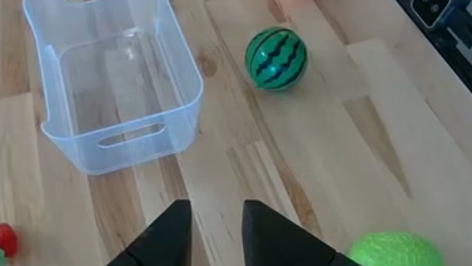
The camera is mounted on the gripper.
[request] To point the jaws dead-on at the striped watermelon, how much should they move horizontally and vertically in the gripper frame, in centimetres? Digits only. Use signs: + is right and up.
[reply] (7.6, 1.3)
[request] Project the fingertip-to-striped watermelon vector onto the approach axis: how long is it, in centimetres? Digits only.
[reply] 30.8
